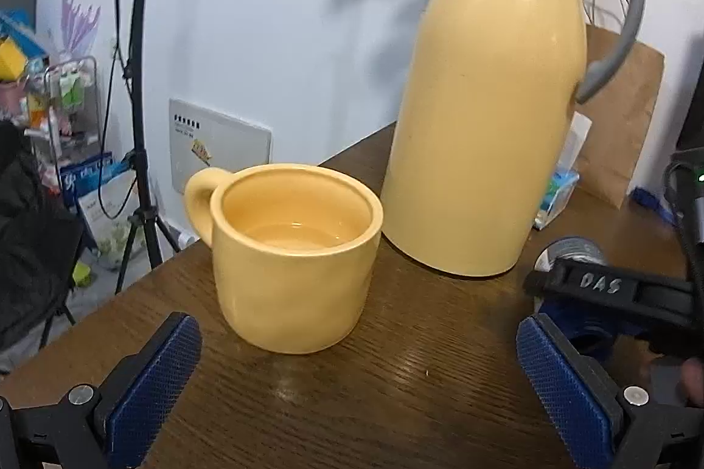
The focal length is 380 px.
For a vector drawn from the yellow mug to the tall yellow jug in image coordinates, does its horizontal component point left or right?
right
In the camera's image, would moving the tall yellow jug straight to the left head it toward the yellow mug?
yes
